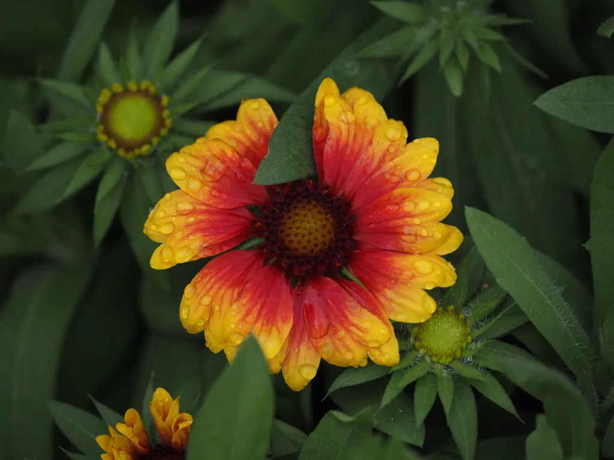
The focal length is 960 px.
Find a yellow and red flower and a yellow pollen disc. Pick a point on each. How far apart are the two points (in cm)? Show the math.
Yellow and red flower: pixel (308, 235), depth ≈ 22.4 cm
Yellow pollen disc: pixel (307, 229), depth ≈ 22.4 cm
Offset in the image plane ≈ 0.2 cm
Depth offset = 22.4 - 22.4 = 0.0 cm
Distance = sqrt(offset in the image plane^2 + depth offset^2) = sqrt(0.2^2 + 0.0^2) = 0.2 cm
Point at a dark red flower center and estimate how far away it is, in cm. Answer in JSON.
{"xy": [306, 230], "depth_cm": 22.4}
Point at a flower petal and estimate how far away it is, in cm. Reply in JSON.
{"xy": [193, 229], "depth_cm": 21.3}
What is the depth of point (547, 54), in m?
0.282
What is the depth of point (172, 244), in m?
0.210
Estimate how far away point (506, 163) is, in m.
0.274
